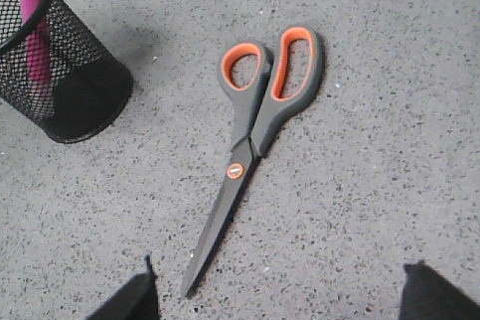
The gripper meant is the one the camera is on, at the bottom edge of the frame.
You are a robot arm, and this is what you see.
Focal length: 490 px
The remaining forward travel before the fingers are even with the scissors is 0.212 m.
With respect to the fingers, the scissors are located on the left.
